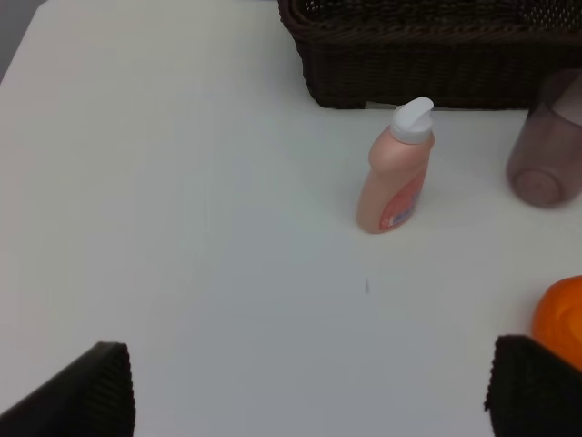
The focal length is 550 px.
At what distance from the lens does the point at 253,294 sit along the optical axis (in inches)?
16.77

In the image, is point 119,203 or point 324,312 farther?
point 119,203

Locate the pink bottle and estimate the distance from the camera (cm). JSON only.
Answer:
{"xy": [397, 167], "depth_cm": 40.6}

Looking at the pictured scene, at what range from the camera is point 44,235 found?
1.501 feet

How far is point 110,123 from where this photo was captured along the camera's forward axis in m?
0.546

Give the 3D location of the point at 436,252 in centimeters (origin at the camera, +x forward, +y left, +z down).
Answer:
(45.4, -12.0, 3.1)

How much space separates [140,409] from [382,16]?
47.4 cm

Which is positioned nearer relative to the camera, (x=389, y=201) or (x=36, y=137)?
(x=389, y=201)

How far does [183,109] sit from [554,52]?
34.3cm

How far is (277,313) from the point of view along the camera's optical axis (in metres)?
0.415

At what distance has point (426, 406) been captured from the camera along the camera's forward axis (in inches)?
14.69

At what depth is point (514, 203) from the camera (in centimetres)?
48.8

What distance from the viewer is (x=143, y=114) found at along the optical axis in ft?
1.822

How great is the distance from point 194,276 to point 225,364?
79 millimetres

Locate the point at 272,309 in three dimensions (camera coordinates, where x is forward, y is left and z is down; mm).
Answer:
(418, 13, 72)

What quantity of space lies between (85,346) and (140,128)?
0.229m

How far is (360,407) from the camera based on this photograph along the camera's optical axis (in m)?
0.371

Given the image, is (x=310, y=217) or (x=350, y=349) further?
(x=310, y=217)
